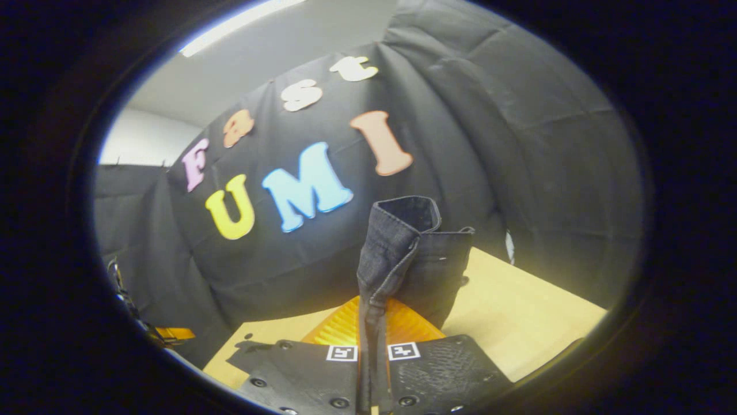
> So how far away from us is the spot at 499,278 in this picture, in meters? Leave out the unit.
0.357
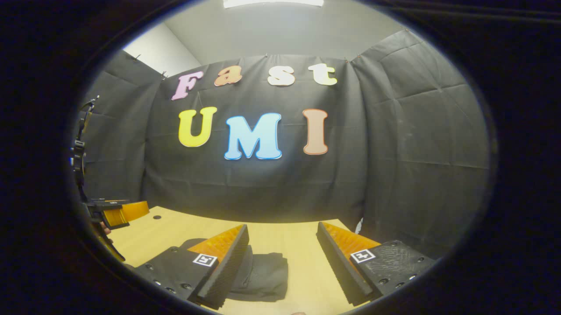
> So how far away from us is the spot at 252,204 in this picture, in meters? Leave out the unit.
0.771
